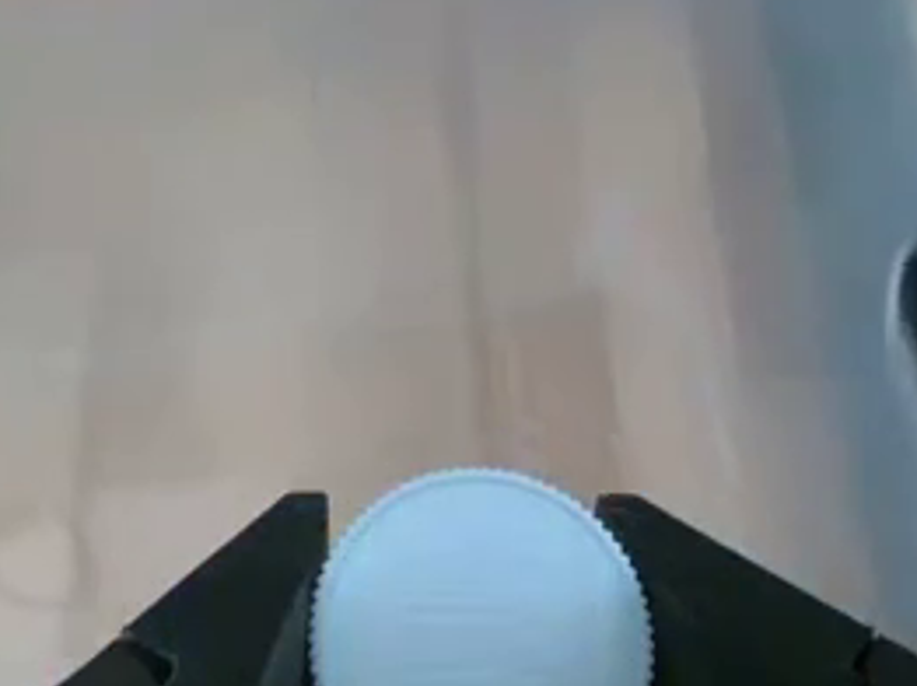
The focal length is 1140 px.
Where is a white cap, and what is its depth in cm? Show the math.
Pixel: (481, 610)
Edges: (313, 647), (649, 647)
Span in pixels = 649 - 313 = 336 px
Real span ≈ 2.5 cm
Distance = focal length * real span / span in pixels = 1140 * 2.5 / 336 = 8.5 cm
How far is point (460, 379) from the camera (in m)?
0.199
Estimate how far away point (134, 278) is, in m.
0.206
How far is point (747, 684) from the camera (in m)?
0.073
